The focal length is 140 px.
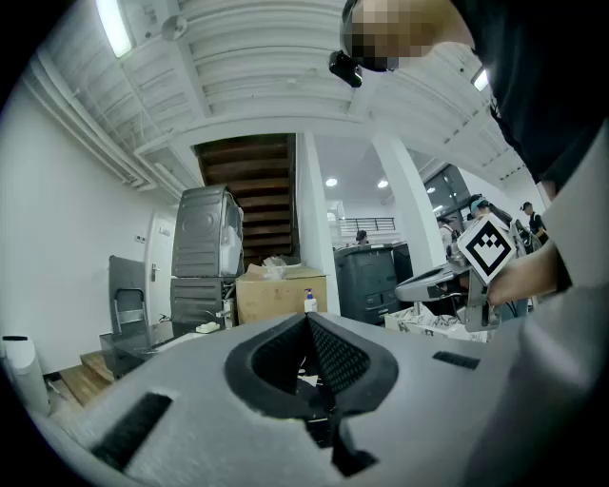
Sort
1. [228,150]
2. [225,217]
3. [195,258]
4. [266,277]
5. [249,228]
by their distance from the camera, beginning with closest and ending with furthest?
[266,277], [195,258], [225,217], [228,150], [249,228]

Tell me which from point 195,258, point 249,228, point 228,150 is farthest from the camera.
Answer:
point 249,228

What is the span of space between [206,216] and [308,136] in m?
1.392

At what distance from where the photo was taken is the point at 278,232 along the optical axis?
8.451 ft

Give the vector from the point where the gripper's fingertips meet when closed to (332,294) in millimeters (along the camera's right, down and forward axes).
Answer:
(186, 333, 910)

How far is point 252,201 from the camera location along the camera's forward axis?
2.145 m

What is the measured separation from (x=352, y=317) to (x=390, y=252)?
0.710m

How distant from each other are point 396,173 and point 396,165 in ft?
0.295

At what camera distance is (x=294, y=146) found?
1677mm

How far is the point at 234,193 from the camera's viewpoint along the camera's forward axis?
1992 millimetres

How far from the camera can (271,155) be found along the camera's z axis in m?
1.763

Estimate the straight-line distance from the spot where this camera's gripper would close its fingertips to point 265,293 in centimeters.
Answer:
73.6

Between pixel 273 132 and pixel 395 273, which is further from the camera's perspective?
pixel 273 132

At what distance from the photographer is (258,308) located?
0.755 meters

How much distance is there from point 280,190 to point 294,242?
39.91 inches

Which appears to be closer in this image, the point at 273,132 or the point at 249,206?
the point at 273,132

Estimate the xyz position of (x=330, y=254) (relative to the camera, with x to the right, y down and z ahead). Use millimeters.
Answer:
(189, 94, 1099)

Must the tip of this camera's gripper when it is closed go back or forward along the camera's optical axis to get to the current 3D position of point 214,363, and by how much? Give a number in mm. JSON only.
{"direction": "back", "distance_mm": 67}

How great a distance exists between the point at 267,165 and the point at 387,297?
2.116 meters

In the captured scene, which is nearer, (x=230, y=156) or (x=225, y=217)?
(x=225, y=217)

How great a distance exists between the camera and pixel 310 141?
4.654 ft

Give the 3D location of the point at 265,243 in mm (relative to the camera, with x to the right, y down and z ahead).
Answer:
(-776, 30, 2698)

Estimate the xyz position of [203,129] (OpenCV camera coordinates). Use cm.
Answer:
(-113.1, -123.8, 112.5)

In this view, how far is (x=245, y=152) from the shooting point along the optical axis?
1631 mm

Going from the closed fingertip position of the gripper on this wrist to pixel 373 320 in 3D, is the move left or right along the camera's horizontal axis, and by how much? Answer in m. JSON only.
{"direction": "right", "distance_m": 0.567}

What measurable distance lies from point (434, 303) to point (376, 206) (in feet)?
15.015

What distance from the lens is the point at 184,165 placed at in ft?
5.024
